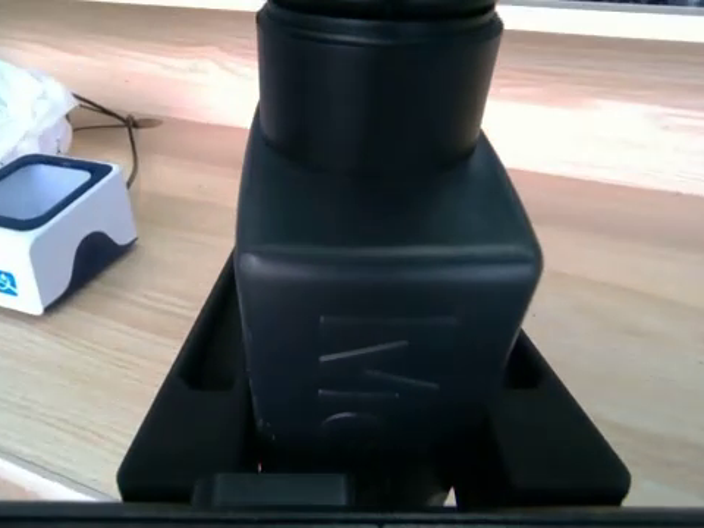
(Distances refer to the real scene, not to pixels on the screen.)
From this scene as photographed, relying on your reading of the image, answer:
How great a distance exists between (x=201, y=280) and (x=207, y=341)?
0.911 feet

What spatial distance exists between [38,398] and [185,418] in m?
0.237

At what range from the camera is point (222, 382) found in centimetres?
8.3

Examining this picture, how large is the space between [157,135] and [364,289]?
64.0 cm

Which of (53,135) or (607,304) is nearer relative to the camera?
(607,304)

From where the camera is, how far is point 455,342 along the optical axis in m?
0.063

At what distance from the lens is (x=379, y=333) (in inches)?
2.41

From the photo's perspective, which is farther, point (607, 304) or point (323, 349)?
point (607, 304)

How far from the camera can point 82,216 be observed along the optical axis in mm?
319

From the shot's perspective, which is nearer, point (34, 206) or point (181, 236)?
point (34, 206)

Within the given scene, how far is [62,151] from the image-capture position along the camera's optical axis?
50.7 centimetres

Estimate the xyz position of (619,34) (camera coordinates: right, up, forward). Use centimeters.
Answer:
(21.2, 18.4, 40.3)

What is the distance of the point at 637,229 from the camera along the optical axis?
46.4 centimetres

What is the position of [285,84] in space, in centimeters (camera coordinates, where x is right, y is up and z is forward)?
(-0.9, 2.3, 6.2)

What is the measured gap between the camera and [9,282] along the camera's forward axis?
0.952ft

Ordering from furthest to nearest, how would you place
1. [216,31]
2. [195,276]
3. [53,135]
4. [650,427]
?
[216,31] → [53,135] → [195,276] → [650,427]

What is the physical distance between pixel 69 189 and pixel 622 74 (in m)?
0.516

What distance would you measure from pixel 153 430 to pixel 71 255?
0.294 meters

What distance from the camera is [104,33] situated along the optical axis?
646mm

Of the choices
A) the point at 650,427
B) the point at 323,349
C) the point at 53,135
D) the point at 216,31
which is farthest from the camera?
the point at 216,31

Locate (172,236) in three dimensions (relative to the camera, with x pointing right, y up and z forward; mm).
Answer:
(-156, 23, 404)

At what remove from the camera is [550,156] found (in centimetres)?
55.7

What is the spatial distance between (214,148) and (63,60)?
1.080 feet
